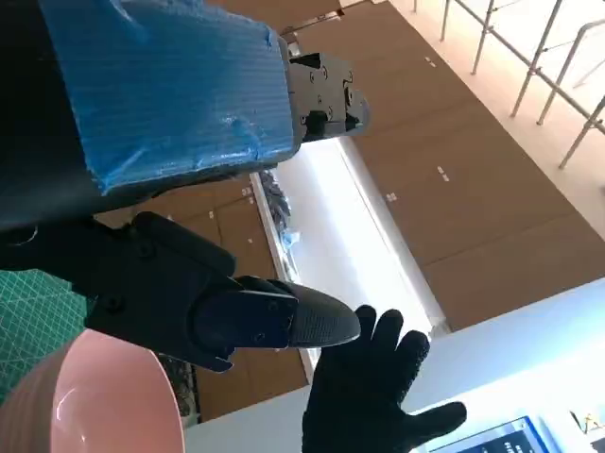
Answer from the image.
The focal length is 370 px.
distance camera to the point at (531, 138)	2.566 meters.
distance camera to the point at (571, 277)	1.837 meters.
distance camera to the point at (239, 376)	1.839 meters.
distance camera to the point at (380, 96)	2.625 meters.
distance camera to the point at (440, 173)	2.249 meters.
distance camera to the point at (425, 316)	1.960 meters.
